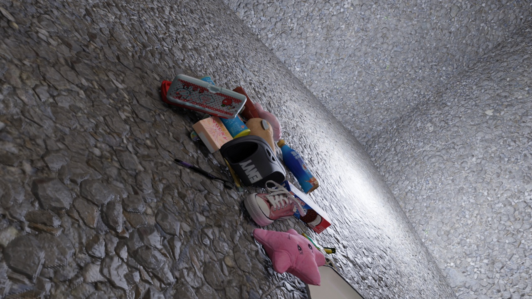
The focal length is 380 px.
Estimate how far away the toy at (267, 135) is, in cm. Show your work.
Endpoints: (246, 121), (285, 173)
Real span ≈ 20.0 cm
Span in pixels = √((285 − 246)² + (173 − 121)²) = 65 px
Depth = focal length × real span / span in pixels = 380 × 20.0 / 65 = 116.9 cm
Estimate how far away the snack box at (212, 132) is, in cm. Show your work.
Endpoints: (197, 121), (218, 150)
Real span ≈ 9.3 cm
Span in pixels = √((218 − 197)² + (150 − 121)²) = 36 px
Depth = focal length × real span / span in pixels = 380 × 9.3 / 36 = 98.2 cm
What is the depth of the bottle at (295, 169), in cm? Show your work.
Endpoints: (279, 140), (313, 190)
Real span ≈ 22.0 cm
Span in pixels = √((313 − 279)² + (190 − 140)²) = 60 px
Depth = focal length × real span / span in pixels = 380 × 22.0 / 60 = 139.3 cm
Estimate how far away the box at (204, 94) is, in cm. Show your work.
Endpoints: (163, 82), (243, 106)
Real span ≈ 21.8 cm
Span in pixels = √((243 − 163)² + (106 − 82)²) = 84 px
Depth = focal length × real span / span in pixels = 380 × 21.8 / 84 = 98.6 cm
